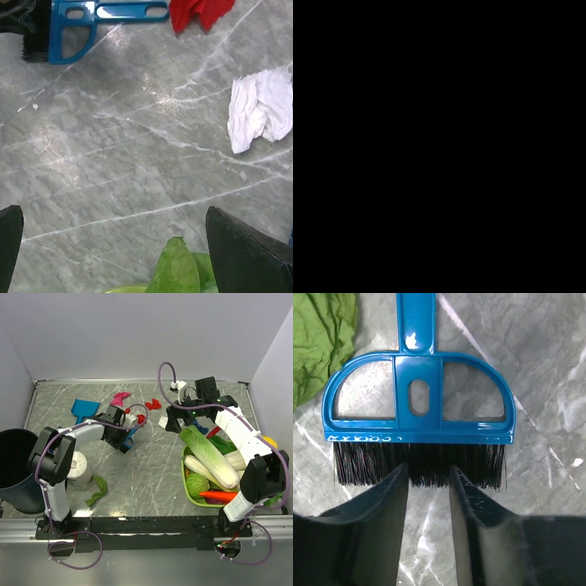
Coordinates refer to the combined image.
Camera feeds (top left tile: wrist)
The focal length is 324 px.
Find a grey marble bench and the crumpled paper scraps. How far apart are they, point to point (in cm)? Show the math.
Grey marble bench: pixel (102, 144), depth ≈ 34.1 cm
Crumpled paper scraps: pixel (204, 1), depth ≈ 29.7 cm
Gap in the image plane ≈ 16.2 cm
Depth gap = 34.1 − 29.7 = 4.4 cm
Total distance = √(gap in the image plane² + depth gap²) = √(16.2² + 4.4²) = 16.8 cm
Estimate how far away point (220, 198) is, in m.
0.320
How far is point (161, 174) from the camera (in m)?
0.330
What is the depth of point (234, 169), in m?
0.317
